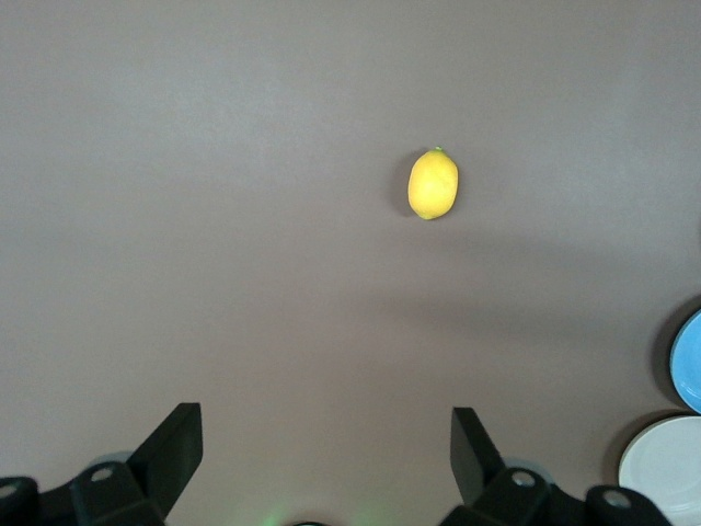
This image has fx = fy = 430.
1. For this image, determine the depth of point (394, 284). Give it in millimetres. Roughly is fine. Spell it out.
six hundred seventeen millimetres
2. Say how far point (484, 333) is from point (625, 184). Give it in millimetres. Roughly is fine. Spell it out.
two hundred eighty-three millimetres
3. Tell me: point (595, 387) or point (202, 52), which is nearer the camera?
point (202, 52)
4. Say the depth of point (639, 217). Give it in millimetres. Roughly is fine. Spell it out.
five hundred eighty-eight millimetres
